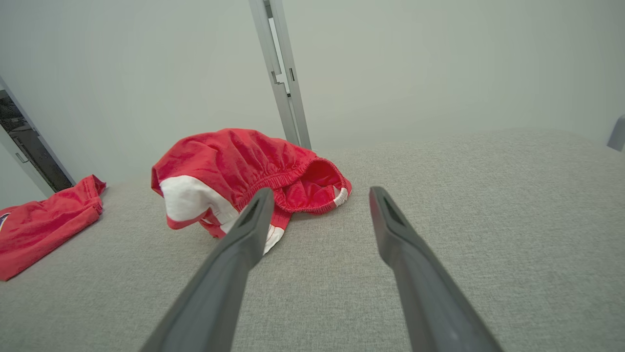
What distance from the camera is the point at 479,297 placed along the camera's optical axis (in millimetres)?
184

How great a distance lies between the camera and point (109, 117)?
2.696 ft

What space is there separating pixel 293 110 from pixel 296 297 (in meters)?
0.611

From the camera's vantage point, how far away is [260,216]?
9.1cm

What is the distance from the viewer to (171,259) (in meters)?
0.279

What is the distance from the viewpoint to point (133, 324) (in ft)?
0.727

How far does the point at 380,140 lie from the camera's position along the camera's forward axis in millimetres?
747

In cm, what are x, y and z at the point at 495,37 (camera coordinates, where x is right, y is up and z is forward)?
(45.3, 34.1, 57.9)

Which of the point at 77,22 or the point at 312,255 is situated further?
the point at 77,22

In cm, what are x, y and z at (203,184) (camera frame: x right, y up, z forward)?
(-9.3, -0.8, 20.5)

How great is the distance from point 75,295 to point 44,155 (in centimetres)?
104.5

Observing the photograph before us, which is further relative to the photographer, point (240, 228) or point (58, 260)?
point (58, 260)

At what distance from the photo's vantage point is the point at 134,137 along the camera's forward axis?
84.9 centimetres

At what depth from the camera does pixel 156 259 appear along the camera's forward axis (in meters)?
0.285

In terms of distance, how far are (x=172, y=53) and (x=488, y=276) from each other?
0.869m

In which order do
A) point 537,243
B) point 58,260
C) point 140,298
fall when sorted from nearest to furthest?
point 537,243 < point 140,298 < point 58,260

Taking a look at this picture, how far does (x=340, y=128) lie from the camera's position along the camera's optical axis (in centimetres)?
74.7

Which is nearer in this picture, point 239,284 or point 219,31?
point 239,284

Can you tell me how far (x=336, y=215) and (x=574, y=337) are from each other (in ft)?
0.689

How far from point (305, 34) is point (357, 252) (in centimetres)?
60.0

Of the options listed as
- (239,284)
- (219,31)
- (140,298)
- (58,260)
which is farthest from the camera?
(219,31)

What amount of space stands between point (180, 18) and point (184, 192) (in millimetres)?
684

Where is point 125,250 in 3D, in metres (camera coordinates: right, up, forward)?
(-0.247, -0.098, 0.312)
